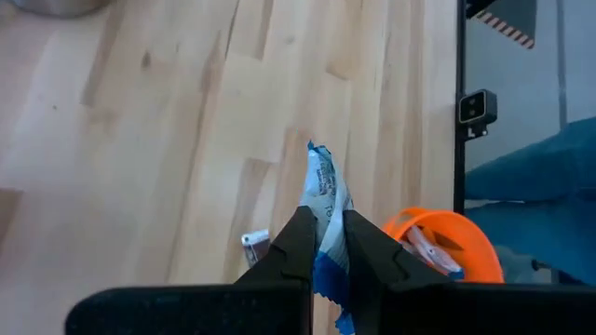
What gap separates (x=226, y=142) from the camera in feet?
1.157

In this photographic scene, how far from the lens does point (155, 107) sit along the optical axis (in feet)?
1.089

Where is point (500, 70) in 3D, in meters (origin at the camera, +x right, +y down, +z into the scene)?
(1.224, -0.614, 1.828)

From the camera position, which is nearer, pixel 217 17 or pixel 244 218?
pixel 244 218

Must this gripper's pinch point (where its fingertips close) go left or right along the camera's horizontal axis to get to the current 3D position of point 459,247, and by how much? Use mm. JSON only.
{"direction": "right", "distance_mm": 171}

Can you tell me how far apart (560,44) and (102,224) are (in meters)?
2.839

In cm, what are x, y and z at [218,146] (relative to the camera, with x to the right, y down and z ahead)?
(-9.5, -2.8, 34.9)

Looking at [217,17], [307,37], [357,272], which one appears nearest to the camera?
[357,272]

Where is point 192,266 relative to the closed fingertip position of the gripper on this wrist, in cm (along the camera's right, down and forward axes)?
(-12.5, 8.3, 20.9)

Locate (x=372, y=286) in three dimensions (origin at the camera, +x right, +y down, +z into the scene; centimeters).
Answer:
(1.7, 2.8, 7.2)

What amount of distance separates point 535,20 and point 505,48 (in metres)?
0.425

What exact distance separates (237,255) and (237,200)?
0.201 ft

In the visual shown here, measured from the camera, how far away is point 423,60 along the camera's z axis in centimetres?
48.0

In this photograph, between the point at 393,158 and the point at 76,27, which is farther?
the point at 393,158

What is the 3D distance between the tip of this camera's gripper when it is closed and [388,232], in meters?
0.200

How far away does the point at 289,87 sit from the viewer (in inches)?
15.42

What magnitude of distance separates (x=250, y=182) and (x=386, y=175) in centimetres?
18.9

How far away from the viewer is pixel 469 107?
0.456m

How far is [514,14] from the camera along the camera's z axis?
1962mm

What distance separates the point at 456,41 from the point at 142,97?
0.499m

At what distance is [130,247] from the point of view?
0.993 feet

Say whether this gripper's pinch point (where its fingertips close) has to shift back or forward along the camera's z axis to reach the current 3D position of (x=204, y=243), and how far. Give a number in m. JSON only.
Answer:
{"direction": "forward", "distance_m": 0.217}

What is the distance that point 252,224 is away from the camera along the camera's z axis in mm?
347

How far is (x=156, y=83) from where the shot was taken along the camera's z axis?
33.7 cm

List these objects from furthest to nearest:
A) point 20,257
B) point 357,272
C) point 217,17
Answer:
point 217,17
point 20,257
point 357,272

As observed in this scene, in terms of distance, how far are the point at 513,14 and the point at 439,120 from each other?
212.9cm
